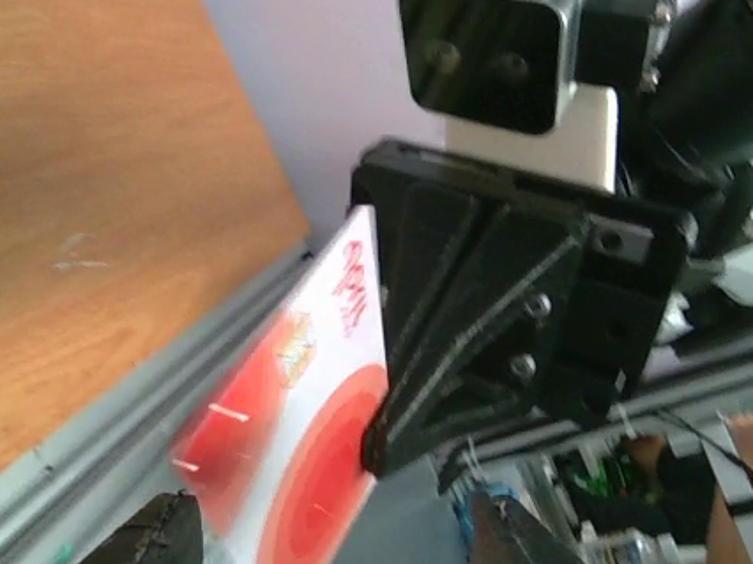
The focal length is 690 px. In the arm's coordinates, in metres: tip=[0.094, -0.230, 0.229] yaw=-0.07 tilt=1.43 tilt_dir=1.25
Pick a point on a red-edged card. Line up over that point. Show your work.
Red-edged card: at (267, 458)
Where the gripper would land: left of the image
Error right in the image ~ 0.004 m
Error up in the image ~ 0.018 m
Image right, in the arm's axes = (cos(yaw), sin(yaw)) = (cos(-0.07), sin(-0.07)) = (0.998, -0.070)
Image up, in the arm's axes = (-sin(yaw), cos(yaw)) = (0.070, 0.998)
Move = error right * image right + error up * image up = 0.004 * (0.998, -0.070) + 0.018 * (0.070, 0.998) = (0.005, 0.018) m
New position = tip + move = (0.094, -0.230) + (0.005, 0.018) = (0.099, -0.212) m
Distance to move = sqrt(0.005**2 + 0.018**2) = 0.019 m
Already lined up (within 0.02 m)? 0.019 < 0.02, so yes
